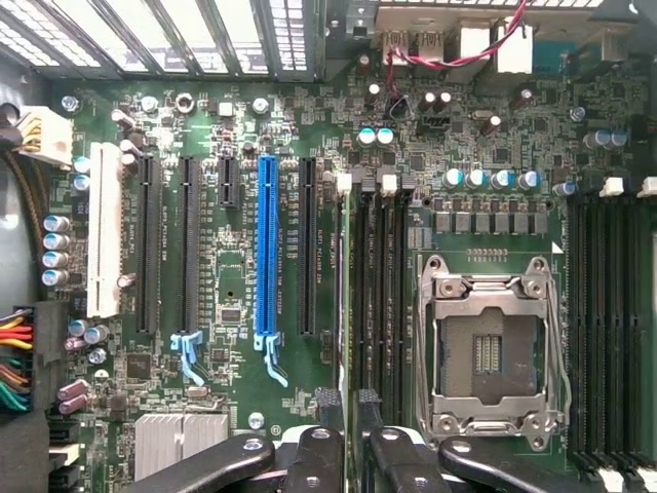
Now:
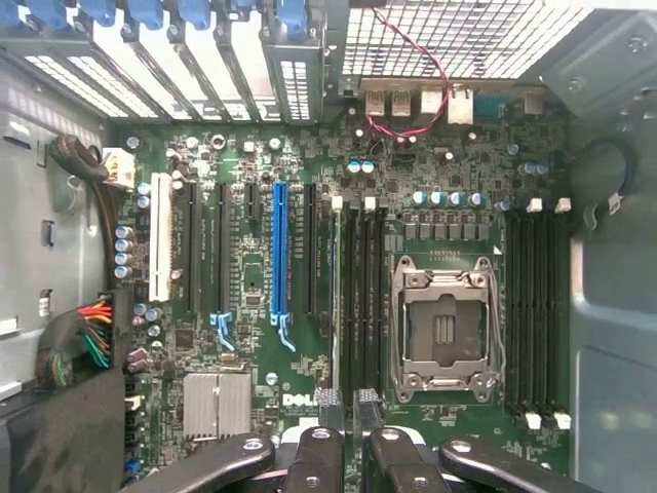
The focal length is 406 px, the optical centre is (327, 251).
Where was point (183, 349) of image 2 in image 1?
[137, 381]
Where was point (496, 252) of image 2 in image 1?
[555, 250]
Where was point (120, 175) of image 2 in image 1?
[46, 144]
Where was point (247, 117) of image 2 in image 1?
[224, 70]
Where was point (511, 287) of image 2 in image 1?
[577, 297]
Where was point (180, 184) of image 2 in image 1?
[131, 158]
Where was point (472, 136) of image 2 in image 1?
[526, 94]
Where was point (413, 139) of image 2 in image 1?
[446, 97]
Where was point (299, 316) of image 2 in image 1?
[292, 337]
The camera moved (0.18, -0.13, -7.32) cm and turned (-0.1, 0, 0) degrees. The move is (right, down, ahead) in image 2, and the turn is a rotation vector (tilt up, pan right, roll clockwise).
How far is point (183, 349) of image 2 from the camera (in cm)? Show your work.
In image 1: (137, 381)
Lens distortion: small
With the camera's turn undone = (137, 381) rotated by (0.1, 0, 0) degrees = (137, 380)
Shift in x = 137 - 183 = -46 px
Pixels from centre = 137 - 327 = -190 px
Depth = (focal length * move right - pixels from centre * move ahead) / shift = (406 * 0.18 - (-190) * (-7.32)) / (-46) = (73.08 - 1390.8) / (-46) = -1317.72 / (-46) = 28.6 cm
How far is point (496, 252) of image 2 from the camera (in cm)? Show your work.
In image 1: (555, 250)
Lens distortion: small
With the camera's turn undone = (555, 250) rotated by (0.1, 0, 0) degrees = (555, 249)
Shift in x = 555 - 496 = 59 px
Pixels from centre = 555 - 327 = 228 px
Depth = (focal length * move right - pixels from centre * move ahead) / shift = (406 * 0.18 - 228 * (-7.32)) / 59 = (73.08 - (-1668.96)) / 59 = 1742.04 / 59 = 29.5 cm
